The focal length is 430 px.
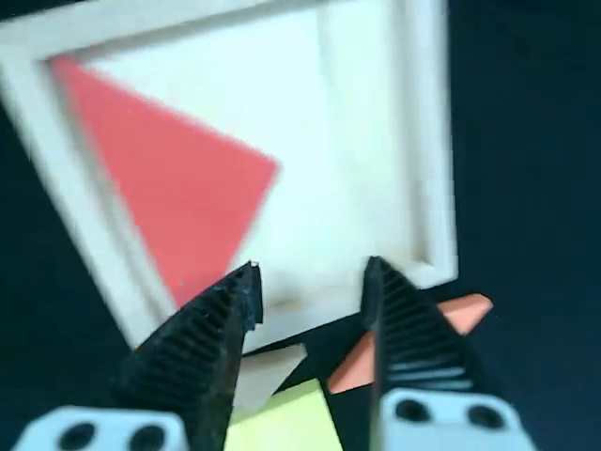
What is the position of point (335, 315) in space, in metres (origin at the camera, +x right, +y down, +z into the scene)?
(0.016, 0.039, 0.171)

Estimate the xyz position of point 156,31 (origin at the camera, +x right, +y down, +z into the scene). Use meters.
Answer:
(-0.038, -0.052, 0.118)

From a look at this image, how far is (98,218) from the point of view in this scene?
0.434ft

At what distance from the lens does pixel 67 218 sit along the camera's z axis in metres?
0.13

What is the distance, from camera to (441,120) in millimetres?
151

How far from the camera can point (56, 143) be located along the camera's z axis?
12.2cm

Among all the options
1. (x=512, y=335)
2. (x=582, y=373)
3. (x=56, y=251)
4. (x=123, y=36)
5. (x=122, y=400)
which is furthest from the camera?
(x=582, y=373)

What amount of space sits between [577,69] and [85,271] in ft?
0.63

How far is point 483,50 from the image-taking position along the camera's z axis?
14.8cm

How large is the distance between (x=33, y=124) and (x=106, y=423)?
0.09m

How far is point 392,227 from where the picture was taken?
0.16 metres

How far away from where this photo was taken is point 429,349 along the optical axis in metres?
0.09

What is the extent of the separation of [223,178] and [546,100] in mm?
125

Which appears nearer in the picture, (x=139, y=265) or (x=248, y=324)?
(x=248, y=324)

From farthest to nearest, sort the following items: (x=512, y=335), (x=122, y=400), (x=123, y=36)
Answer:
(x=512, y=335) → (x=123, y=36) → (x=122, y=400)

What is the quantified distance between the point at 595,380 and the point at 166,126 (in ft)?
0.87

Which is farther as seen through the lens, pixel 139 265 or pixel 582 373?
pixel 582 373

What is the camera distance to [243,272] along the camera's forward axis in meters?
0.12

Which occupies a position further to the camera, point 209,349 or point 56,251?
point 56,251

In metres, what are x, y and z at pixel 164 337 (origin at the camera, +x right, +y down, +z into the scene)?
(-0.029, 0.027, 0.097)

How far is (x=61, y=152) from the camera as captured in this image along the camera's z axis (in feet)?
0.40

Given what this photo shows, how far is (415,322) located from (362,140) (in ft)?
0.23

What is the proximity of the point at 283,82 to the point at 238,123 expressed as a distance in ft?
0.06
